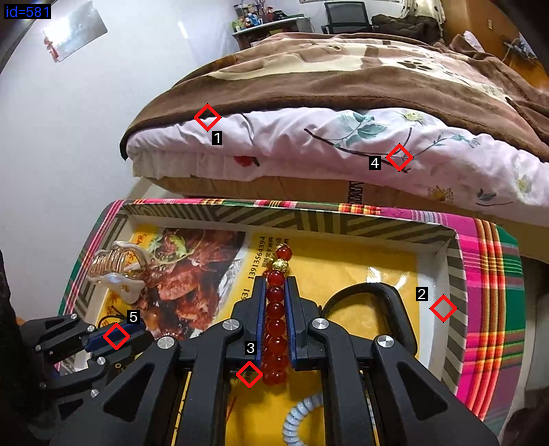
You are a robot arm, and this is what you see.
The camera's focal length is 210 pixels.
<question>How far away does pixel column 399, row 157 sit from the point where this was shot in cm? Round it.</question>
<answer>28</answer>
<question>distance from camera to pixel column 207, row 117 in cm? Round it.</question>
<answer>47</answer>
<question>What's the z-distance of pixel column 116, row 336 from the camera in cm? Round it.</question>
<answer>11</answer>
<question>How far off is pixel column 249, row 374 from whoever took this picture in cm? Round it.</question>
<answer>11</answer>
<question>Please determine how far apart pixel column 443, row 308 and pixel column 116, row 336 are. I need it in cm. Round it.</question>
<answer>22</answer>
